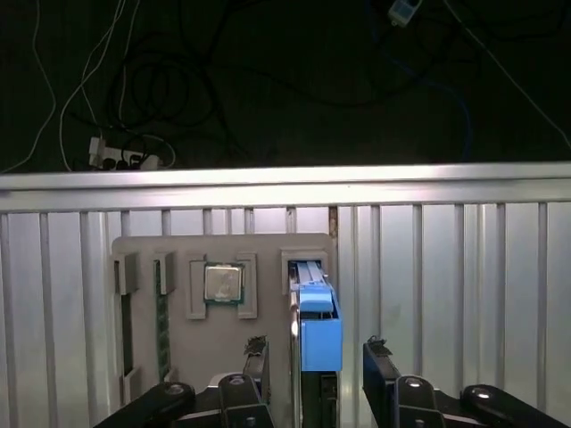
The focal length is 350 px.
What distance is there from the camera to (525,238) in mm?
334

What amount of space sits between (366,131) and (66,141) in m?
1.010

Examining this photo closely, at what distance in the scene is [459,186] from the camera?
0.333 m

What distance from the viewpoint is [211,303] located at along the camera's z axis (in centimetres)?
32.2

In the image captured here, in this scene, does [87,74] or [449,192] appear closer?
[449,192]

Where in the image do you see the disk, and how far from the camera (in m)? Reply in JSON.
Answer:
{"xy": [318, 321], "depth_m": 0.178}

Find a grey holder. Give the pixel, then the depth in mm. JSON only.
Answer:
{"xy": [210, 351], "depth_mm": 333}

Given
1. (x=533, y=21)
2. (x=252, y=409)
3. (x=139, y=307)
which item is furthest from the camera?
(x=533, y=21)

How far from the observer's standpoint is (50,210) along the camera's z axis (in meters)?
0.338

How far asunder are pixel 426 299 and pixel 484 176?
12.8 centimetres

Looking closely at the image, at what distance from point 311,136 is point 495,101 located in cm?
61.5

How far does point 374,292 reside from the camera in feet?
1.107

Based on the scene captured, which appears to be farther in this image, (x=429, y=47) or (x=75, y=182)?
(x=429, y=47)

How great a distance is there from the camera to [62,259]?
0.338m

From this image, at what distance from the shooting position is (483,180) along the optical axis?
0.332 metres

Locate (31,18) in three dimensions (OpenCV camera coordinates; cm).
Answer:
(-86.1, -67.9, 118.6)

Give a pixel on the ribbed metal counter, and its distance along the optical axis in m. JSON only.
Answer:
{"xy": [445, 294], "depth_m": 0.336}

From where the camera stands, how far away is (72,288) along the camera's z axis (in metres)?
0.339

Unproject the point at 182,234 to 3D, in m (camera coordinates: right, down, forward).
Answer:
(-0.096, 0.016, 0.331)

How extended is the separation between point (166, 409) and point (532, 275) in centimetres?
36.2
